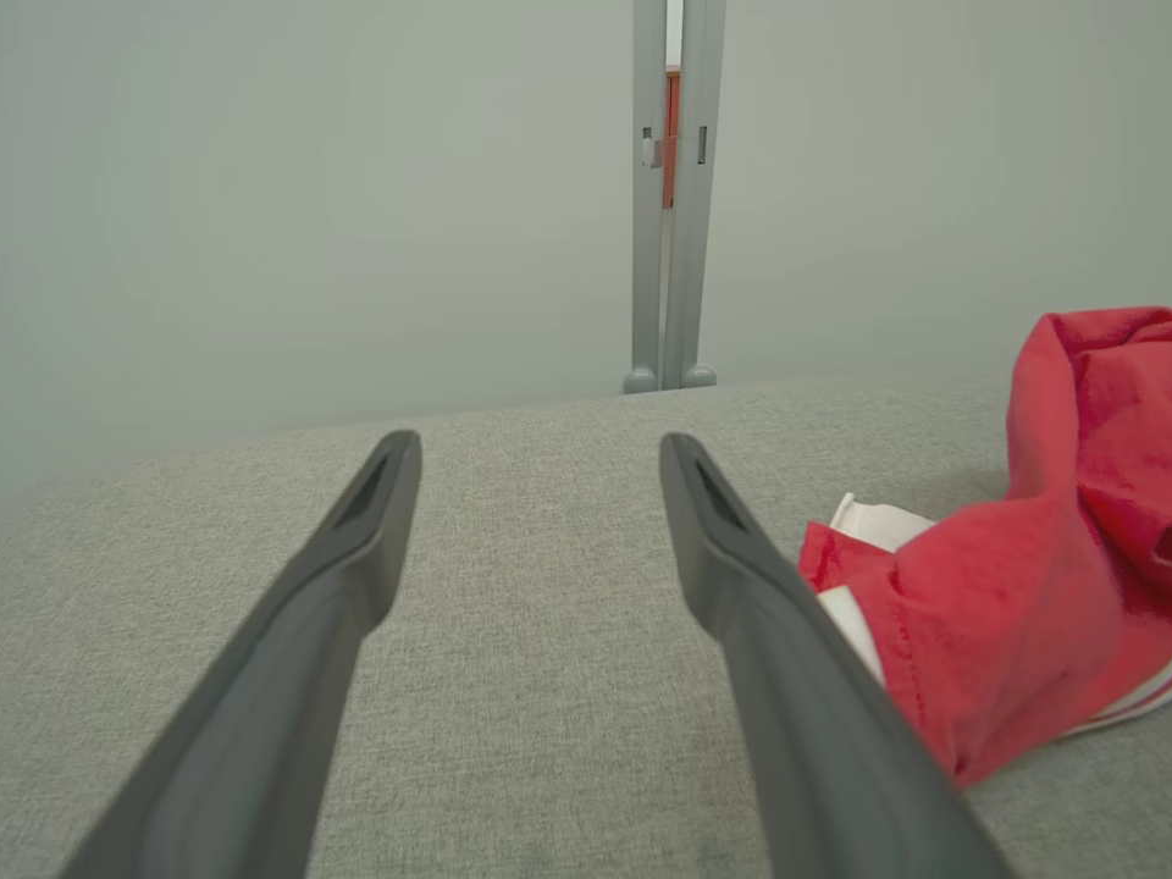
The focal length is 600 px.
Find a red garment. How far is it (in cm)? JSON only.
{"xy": [1034, 602], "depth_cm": 12.9}
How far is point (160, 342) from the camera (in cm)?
65.1
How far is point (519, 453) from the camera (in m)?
0.337
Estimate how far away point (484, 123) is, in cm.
57.0
